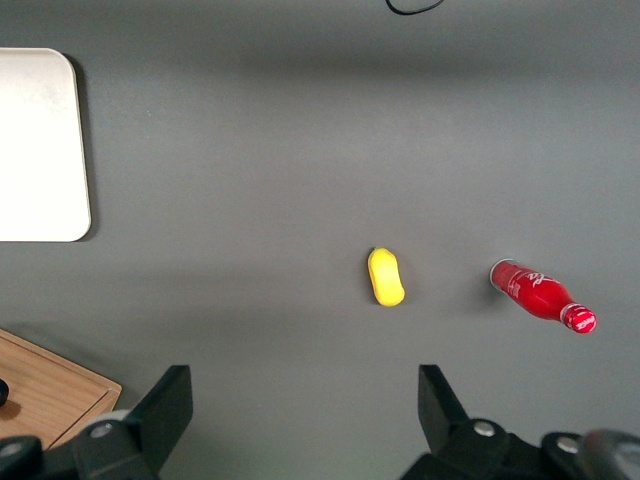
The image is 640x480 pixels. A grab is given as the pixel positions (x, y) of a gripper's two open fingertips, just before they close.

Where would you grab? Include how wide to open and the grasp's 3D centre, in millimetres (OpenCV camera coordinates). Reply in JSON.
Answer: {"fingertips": [[550, 327], [576, 291]], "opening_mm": 49, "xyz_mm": [271, 79, 433]}

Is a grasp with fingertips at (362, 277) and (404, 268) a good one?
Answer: Yes

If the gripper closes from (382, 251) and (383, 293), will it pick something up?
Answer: No

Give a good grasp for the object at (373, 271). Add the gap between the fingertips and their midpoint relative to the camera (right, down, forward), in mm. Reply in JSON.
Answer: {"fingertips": [[363, 280], [403, 270]], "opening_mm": 60, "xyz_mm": [86, 52, 563]}

